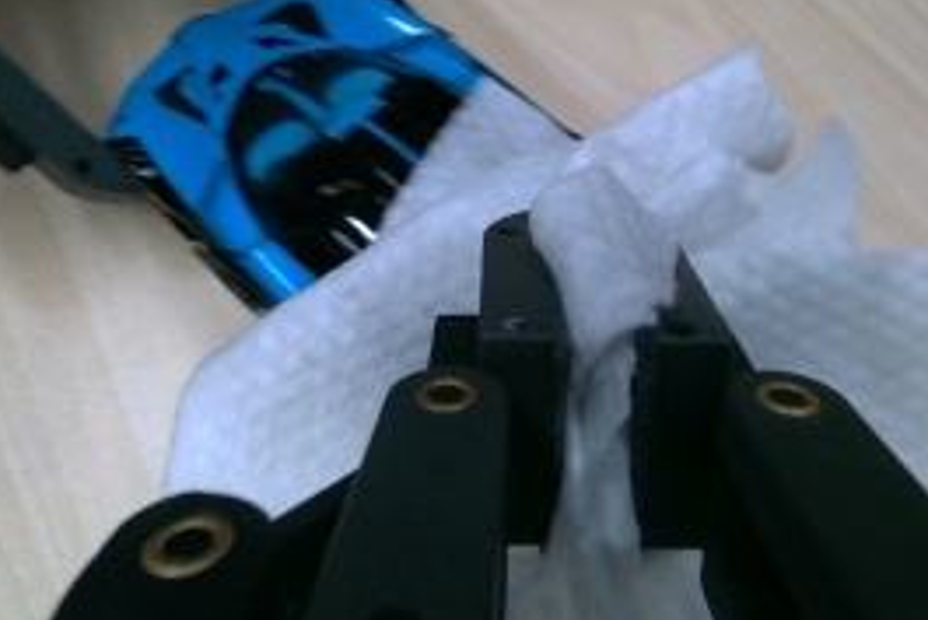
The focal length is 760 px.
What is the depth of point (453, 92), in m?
0.145
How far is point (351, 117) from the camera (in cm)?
14.7
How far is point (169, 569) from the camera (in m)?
0.052
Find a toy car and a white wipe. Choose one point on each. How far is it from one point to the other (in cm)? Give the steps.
Toy car: at (288, 106), depth ≈ 14.9 cm
White wipe: at (849, 317), depth ≈ 12.3 cm
Offset across the image ≈ 10.5 cm
Depth offset = 14.9 - 12.3 = 2.6 cm
Straight-line distance = √(offset across the image² + depth offset²) = √(10.5² + 2.6²) = 10.8 cm
